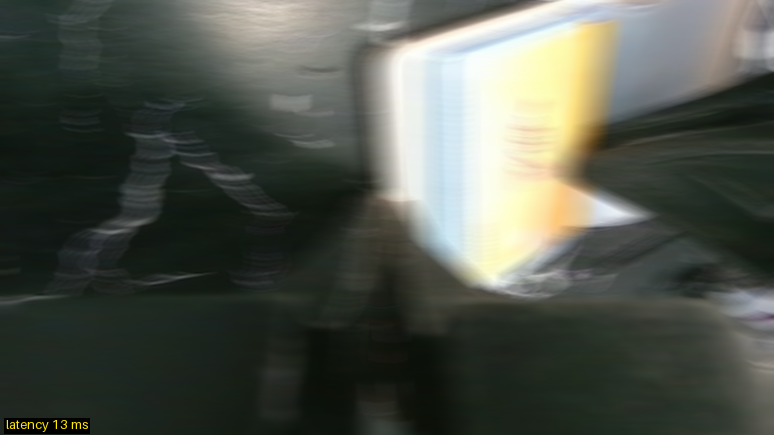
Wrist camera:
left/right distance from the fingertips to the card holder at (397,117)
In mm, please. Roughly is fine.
4 mm right.
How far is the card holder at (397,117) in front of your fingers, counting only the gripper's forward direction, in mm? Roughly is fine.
11 mm.
